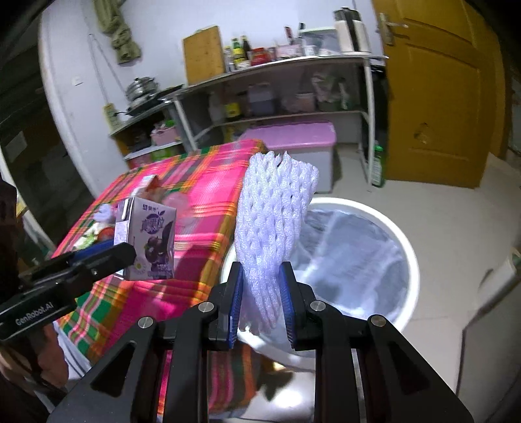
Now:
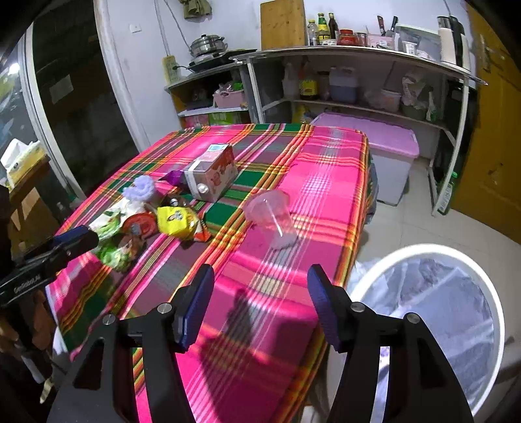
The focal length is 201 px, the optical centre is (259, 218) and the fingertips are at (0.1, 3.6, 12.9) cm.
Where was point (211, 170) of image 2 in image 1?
[144, 192]
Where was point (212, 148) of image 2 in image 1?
[144, 179]
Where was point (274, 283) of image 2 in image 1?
[182, 243]
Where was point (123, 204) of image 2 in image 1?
[95, 226]
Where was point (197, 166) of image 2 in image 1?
[137, 192]
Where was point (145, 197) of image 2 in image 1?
[108, 217]
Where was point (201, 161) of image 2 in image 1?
[139, 188]
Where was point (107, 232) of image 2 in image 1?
[87, 242]
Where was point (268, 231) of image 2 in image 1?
[179, 219]
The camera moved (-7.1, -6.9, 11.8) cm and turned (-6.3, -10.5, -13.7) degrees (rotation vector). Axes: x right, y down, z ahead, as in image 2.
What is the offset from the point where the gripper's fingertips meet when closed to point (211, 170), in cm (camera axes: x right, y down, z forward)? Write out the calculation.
Same point in image 1: (144, 192)
Lens distortion: too large to triangulate
Estimated depth ≈ 23.3 cm
Right of the camera ≈ -5.8 cm
Down from the camera ≈ -5.8 cm
Offset = (right, down, depth) - fingertips = (-5.8, -5.8, 23.3) - (0.1, 3.6, 12.9) = (-5.9, -9.4, 10.4) cm
Would the fingertips close on that exact spot? no
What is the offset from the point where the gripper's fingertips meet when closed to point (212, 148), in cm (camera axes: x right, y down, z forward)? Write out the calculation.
Same point in image 1: (144, 179)
Lens distortion: too large to triangulate
Estimated depth ≈ 26.4 cm
Right of the camera ≈ -6.6 cm
Down from the camera ≈ -9.8 cm
Offset = (right, down, depth) - fingertips = (-6.6, -9.8, 26.4) - (0.1, 3.6, 12.9) = (-6.7, -13.4, 13.5) cm
Would the fingertips close on that exact spot? no
